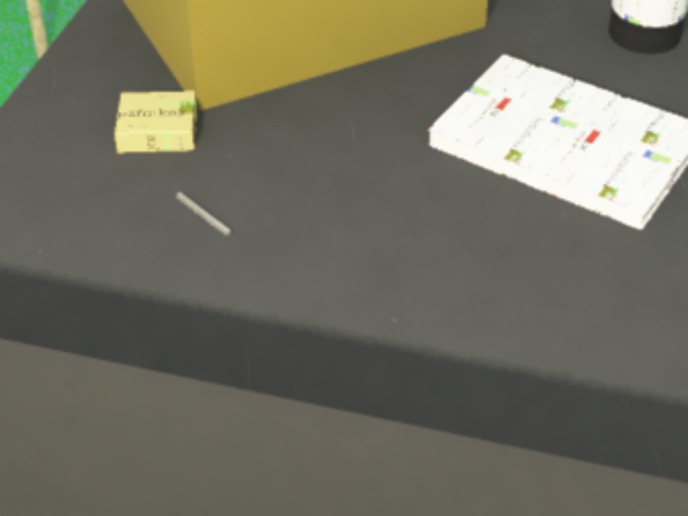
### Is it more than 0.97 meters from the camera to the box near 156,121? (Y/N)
Y

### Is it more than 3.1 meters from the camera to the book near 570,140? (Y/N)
N

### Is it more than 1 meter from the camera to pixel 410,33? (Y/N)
Y

